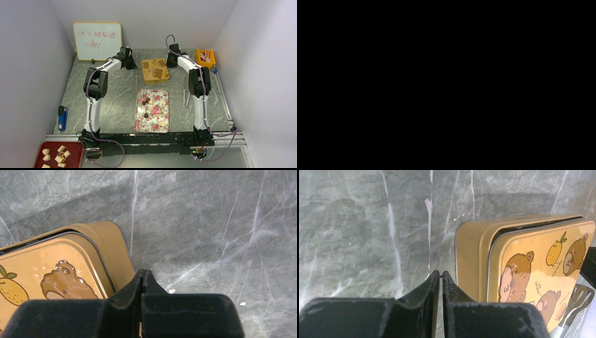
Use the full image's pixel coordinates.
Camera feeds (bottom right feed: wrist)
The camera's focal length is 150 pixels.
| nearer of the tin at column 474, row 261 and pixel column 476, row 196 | The tin at column 474, row 261 |
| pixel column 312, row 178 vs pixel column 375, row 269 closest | Pixel column 312, row 178 |
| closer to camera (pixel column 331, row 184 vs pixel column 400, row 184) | Pixel column 331, row 184 |
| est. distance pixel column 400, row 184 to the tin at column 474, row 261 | 0.103 m |
